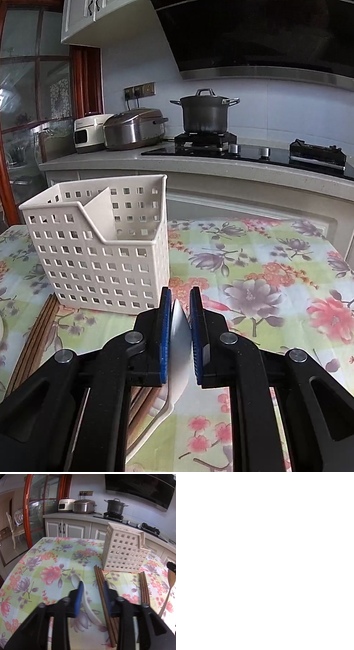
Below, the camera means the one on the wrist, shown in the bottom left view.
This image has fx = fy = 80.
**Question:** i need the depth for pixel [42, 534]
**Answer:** About 128.4 centimetres.

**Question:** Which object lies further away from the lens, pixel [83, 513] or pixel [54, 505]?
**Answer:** Pixel [54, 505].

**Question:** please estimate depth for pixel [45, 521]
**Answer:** About 101.2 centimetres.

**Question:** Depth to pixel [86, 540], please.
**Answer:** About 47.3 centimetres.

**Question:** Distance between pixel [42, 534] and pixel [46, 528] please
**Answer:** About 28.0 centimetres.

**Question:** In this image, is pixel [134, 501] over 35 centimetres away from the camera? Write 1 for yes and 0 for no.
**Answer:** 1

